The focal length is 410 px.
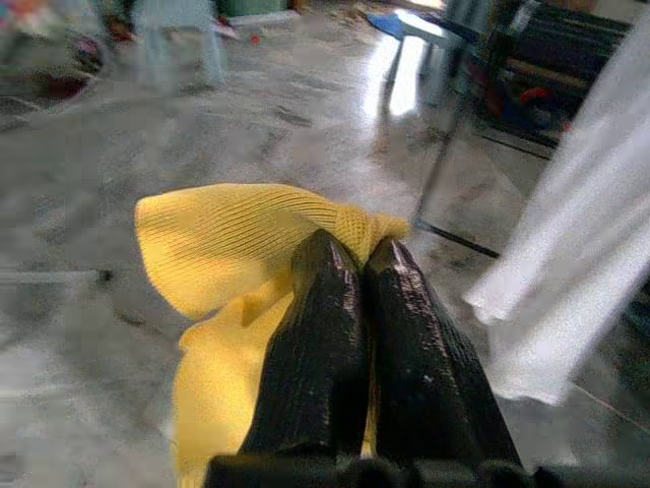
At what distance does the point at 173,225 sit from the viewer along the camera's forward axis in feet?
0.346

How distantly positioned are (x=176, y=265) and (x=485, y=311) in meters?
0.769

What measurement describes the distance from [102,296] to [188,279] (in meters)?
0.993

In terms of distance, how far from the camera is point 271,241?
0.103 m

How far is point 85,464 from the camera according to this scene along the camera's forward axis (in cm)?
74.2

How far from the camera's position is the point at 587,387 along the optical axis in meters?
0.938

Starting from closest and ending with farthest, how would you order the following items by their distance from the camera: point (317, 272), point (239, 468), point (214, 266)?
point (239, 468), point (317, 272), point (214, 266)

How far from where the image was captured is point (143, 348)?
2.928ft

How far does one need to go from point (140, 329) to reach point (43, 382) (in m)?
0.200

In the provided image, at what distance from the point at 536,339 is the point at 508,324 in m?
0.071

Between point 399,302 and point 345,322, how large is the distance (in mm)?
11

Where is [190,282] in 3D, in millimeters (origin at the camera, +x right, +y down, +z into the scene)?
(-36, 11, 110)

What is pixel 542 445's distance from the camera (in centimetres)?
84.3

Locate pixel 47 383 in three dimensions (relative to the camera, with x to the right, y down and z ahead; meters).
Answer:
(-0.557, 0.288, 0.831)

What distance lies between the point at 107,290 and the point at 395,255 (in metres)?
1.050

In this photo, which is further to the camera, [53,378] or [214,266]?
[53,378]

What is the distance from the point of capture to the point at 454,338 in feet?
0.208

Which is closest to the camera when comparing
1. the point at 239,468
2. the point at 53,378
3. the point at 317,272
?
the point at 239,468

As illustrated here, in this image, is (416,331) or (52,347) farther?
(52,347)

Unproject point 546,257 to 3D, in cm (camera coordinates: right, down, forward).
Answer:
(37.0, 2.8, 68.2)

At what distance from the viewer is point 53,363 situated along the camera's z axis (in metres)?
0.856

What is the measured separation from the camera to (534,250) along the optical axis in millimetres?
691

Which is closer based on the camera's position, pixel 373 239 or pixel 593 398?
pixel 373 239
